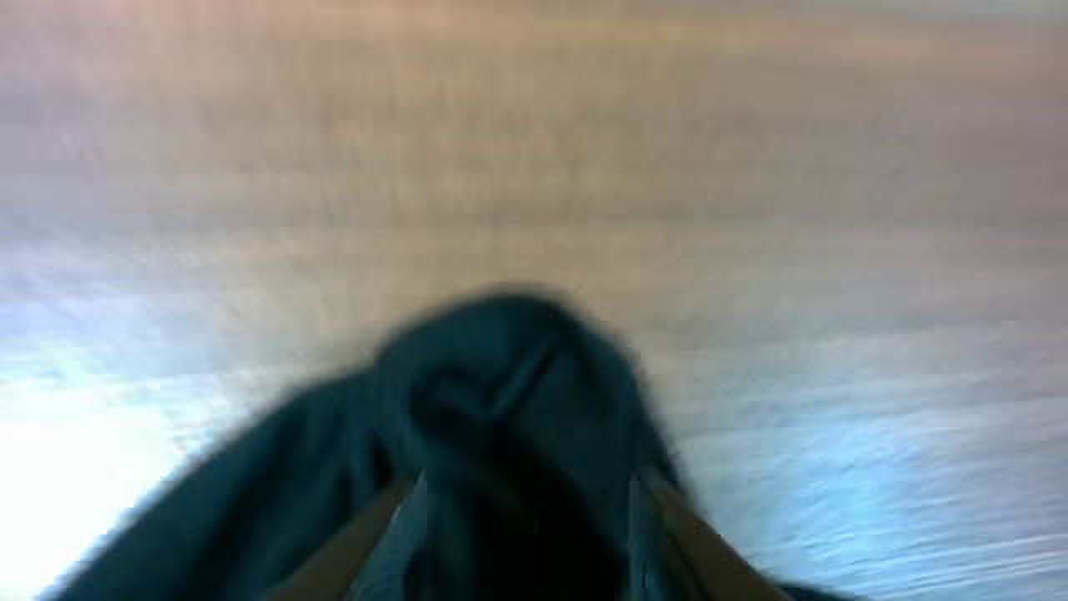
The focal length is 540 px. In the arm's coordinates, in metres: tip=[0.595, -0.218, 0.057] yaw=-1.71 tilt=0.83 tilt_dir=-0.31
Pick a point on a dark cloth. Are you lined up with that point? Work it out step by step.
Dark cloth: pixel (491, 408)
Where the gripper would land if it went straight down: (495, 497)
Offset right in the picture ≈ -0.002 m
Offset up in the picture ≈ 0.023 m
Picture right, in the arm's axes = (cos(yaw), sin(yaw)) = (cos(-1.71), sin(-1.71)) = (-0.139, -0.990)
Picture up, in the arm's axes = (-sin(yaw), cos(yaw)) = (0.990, -0.139)
Move = offset right · picture right + offset up · picture up = -0.002 · (-0.139, -0.990) + 0.023 · (0.990, -0.139) = (0.023, -0.001) m
Goal = tip + move = (0.595, -0.218) + (0.023, -0.001) = (0.618, -0.219) m
Distance to move = √(0.023² + (-0.001)²) = 0.023 m
Lined up (within 0.02 m)? 0.023 ≥ 0.02, so no
